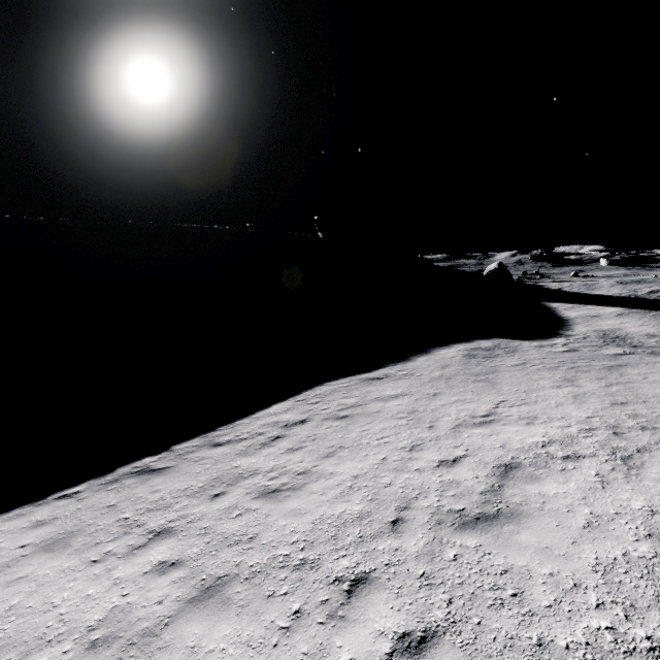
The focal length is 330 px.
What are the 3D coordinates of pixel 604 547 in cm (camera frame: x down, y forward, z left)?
(301, 457, -381)

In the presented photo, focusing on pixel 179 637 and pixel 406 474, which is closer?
pixel 179 637

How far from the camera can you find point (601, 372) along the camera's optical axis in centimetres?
1254

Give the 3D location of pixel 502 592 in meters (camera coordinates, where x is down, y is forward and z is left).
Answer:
(3.30, 4.15, -2.17)

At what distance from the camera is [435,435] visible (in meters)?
8.82

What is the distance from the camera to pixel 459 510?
19.0ft

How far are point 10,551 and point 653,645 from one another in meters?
10.2

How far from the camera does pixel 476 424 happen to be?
916 cm

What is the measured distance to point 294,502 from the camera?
679 cm

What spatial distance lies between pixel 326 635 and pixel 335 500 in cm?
269

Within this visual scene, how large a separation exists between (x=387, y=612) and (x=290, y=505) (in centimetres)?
299

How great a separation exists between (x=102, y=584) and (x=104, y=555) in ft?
2.76

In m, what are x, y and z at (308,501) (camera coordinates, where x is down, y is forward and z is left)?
(3.51, 6.75, 0.43)

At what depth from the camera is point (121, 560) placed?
5.87 meters

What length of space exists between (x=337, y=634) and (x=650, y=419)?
9.05m

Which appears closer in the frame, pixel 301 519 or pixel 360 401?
pixel 301 519

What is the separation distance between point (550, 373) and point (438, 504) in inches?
377

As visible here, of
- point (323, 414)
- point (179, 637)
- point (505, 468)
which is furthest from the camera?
point (323, 414)

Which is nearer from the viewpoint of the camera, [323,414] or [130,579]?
[130,579]

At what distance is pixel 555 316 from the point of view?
29156mm

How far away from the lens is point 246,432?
10.8 m

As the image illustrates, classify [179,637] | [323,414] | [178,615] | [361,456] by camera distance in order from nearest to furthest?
[179,637] → [178,615] → [361,456] → [323,414]

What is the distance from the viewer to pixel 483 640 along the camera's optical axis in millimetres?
3619
